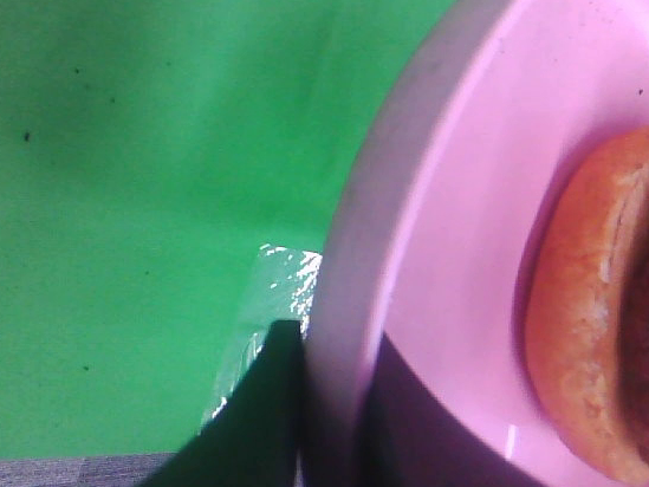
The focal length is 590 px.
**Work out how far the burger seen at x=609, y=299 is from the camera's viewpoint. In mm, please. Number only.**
149

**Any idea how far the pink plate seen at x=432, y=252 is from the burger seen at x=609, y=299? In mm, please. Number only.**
49

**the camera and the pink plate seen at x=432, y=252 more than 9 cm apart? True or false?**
true

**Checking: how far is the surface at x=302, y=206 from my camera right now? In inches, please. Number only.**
12

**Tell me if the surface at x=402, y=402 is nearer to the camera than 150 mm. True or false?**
true

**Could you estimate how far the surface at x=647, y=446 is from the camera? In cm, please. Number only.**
15

